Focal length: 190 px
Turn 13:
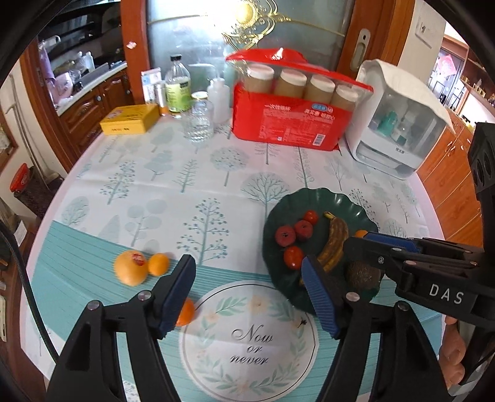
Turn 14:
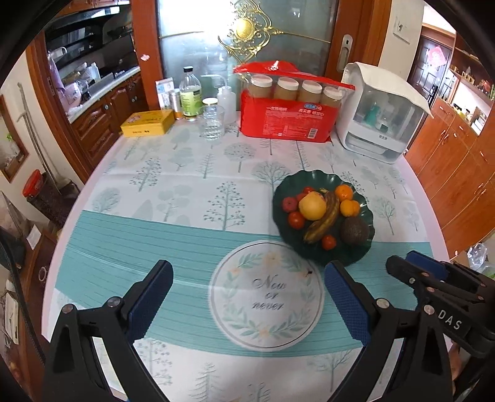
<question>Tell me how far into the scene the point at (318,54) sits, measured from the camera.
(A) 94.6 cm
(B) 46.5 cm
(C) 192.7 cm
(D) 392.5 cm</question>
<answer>(B) 46.5 cm</answer>
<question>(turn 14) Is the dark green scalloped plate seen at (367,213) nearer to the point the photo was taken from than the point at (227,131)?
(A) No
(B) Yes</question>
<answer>(B) Yes</answer>
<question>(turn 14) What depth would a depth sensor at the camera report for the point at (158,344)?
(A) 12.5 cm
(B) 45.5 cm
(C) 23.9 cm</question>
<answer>(C) 23.9 cm</answer>
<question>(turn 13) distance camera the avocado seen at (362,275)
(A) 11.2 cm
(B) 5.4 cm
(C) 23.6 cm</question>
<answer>(C) 23.6 cm</answer>
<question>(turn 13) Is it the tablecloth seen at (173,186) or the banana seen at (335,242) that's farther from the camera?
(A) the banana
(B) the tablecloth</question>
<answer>(B) the tablecloth</answer>
